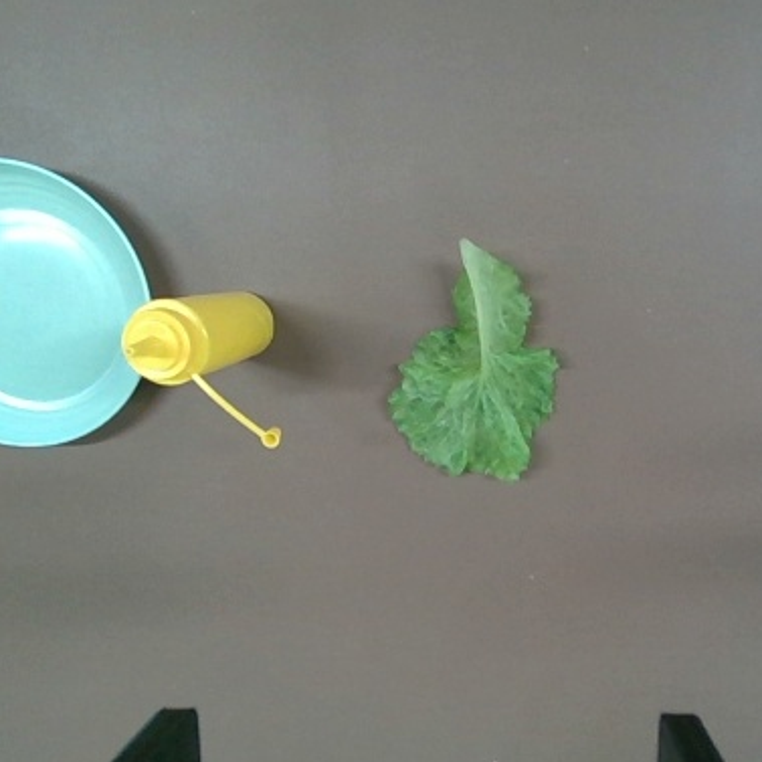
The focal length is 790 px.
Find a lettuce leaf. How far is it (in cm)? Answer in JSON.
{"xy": [471, 403], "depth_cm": 56.4}
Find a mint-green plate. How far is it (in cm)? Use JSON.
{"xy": [5, 283], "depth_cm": 55.7}
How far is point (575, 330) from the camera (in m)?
0.57
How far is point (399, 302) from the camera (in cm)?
56.3
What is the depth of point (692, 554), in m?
0.60
